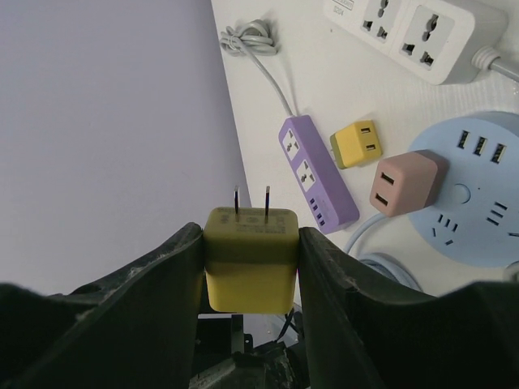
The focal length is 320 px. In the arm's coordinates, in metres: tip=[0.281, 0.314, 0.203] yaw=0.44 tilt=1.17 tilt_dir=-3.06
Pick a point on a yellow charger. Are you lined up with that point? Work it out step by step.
Yellow charger: at (251, 243)
Going straight down, the gripper lands at: (479, 168)
Error right in the image ≈ 0.016 m (as if seen from straight overhead; perspective puts the point's pixel left of the landing spot)
Error up in the image ≈ 0.008 m (as if seen from straight overhead; perspective puts the point's pixel below the landing spot)
Image right, in the arm's axes = (cos(yaw), sin(yaw)) = (cos(0.44), sin(0.44)) = (0.905, 0.426)
Image up, in the arm's axes = (-sin(yaw), cos(yaw)) = (-0.426, 0.905)
Move = error right * image right + error up * image up = 0.016 * (0.905, 0.426) + 0.008 * (-0.426, 0.905) = (0.011, 0.014) m
Goal = tip + move = (0.281, 0.314) + (0.011, 0.014) = (0.292, 0.328) m
Distance to move = sqrt(0.011^2 + 0.014^2) = 0.018 m
Lined up (within 0.02 m)? 0.018 < 0.02, so yes
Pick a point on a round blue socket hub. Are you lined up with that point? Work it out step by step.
Round blue socket hub: at (471, 224)
Going straight down, the gripper lands at: (479, 168)
Error right in the image ≈ 0.009 m (as if seen from straight overhead; perspective puts the point's pixel left of the landing spot)
Error up in the image ≈ -0.040 m
Image right, in the arm's axes = (cos(yaw), sin(yaw)) = (cos(0.44), sin(0.44)) = (0.905, 0.426)
Image up, in the arm's axes = (-sin(yaw), cos(yaw)) = (-0.426, 0.905)
Move = error right * image right + error up * image up = 0.009 * (0.905, 0.426) + (-0.040) * (-0.426, 0.905) = (0.025, -0.032) m
Goal = tip + move = (0.281, 0.314) + (0.025, -0.032) = (0.306, 0.282) m
Distance to move = sqrt(0.025^2 + (-0.032)^2) = 0.041 m
Lined up (within 0.02 m)? 0.041 >= 0.02, so no
